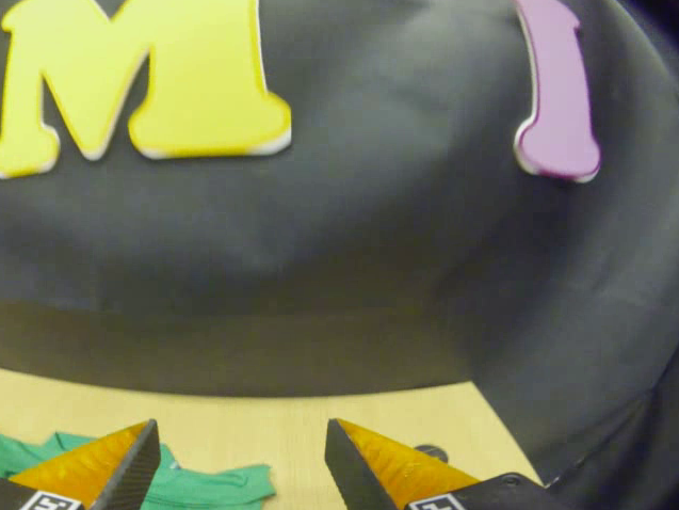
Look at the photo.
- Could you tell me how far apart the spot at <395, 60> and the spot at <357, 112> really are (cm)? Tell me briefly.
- Somewhere around 7.7 cm.
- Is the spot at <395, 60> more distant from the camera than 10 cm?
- Yes.
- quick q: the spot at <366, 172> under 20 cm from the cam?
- No.
